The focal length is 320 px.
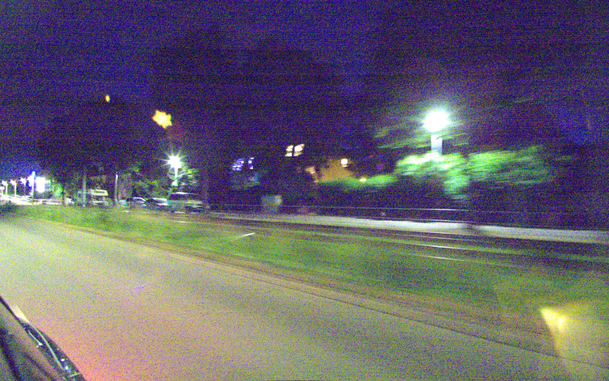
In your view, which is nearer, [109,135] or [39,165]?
[109,135]

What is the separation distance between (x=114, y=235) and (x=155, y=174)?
39.6m

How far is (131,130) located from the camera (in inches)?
1630

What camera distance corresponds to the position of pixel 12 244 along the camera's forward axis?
1050 cm

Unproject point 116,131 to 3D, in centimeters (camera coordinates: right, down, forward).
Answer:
(-2291, -704, 3950)

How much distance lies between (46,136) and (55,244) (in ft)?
176

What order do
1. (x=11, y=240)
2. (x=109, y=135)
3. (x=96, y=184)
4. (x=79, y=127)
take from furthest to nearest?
(x=96, y=184)
(x=109, y=135)
(x=79, y=127)
(x=11, y=240)

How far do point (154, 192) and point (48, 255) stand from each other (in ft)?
141

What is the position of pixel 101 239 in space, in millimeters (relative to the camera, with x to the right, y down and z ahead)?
(-6724, 1663, 10731)

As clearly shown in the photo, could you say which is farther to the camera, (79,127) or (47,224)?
(79,127)

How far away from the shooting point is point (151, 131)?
47.6 m

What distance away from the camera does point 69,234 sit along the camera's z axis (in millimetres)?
13298

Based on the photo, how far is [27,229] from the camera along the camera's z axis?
15.9m

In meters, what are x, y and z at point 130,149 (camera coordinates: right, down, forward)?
(-20.92, -4.76, 39.08)

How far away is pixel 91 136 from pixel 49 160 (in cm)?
2311

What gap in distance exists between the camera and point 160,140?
4777 centimetres

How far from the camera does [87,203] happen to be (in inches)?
1771

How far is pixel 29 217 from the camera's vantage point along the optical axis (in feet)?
75.4

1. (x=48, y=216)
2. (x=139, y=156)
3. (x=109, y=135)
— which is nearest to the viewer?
(x=48, y=216)

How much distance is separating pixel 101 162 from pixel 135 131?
549 centimetres

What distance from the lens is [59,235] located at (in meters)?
13.3

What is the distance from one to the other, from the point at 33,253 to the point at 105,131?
33.7m

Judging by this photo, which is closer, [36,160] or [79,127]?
[79,127]
